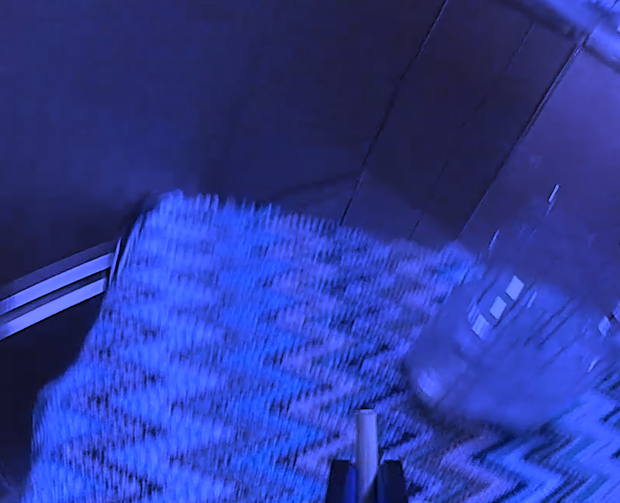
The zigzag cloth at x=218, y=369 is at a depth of 0.319 m.
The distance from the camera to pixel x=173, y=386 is 0.300 m.
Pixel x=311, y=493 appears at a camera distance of 0.269 m.
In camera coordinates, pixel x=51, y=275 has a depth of 0.387 m.
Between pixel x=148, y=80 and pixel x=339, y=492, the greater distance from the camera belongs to pixel x=148, y=80.
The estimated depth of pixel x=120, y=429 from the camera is 0.264 m.
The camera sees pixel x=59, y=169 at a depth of 0.330 m.
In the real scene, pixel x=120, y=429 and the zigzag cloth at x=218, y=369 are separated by 0.082 m, point to point.
